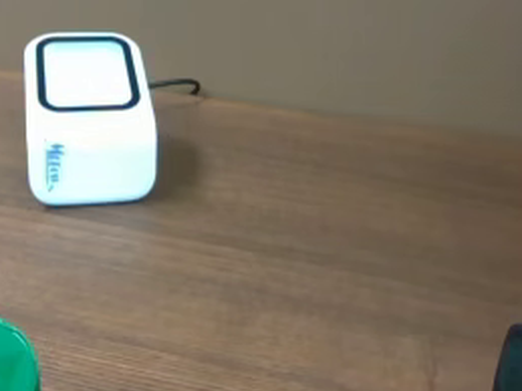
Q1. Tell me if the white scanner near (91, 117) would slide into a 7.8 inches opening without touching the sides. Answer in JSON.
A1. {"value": true}

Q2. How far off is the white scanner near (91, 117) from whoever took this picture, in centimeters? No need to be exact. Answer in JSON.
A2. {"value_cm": 45}

